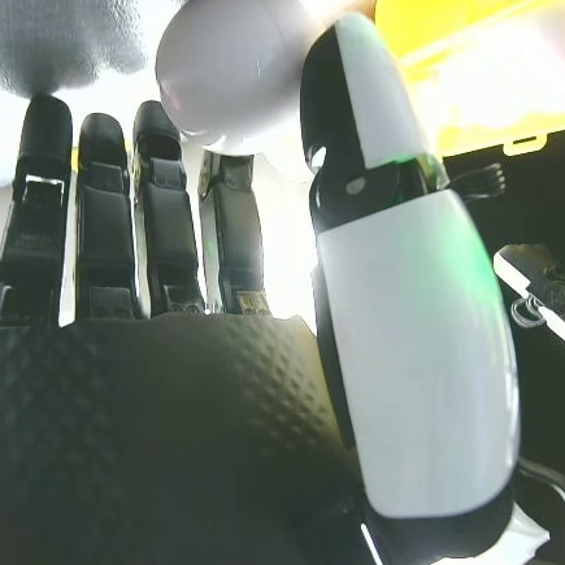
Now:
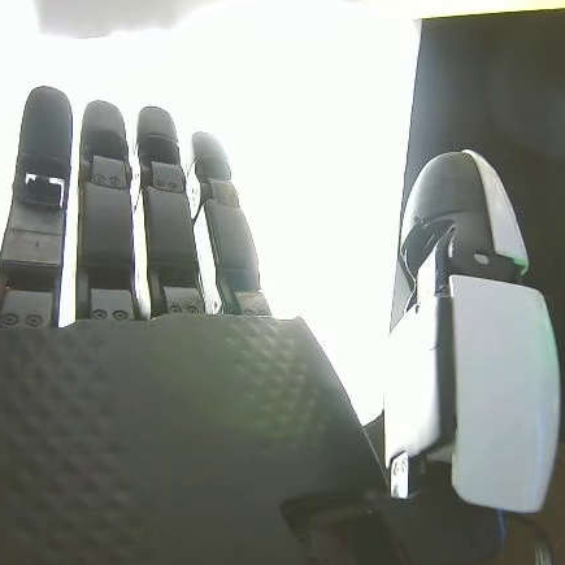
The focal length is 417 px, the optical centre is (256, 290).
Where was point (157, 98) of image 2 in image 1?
hidden
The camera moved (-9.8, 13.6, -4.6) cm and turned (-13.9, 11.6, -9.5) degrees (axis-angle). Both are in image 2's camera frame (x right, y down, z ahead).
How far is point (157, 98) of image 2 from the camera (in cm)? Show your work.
Same point in image 1: hidden, so can't triangulate
Depth by eye: about 37.4 cm
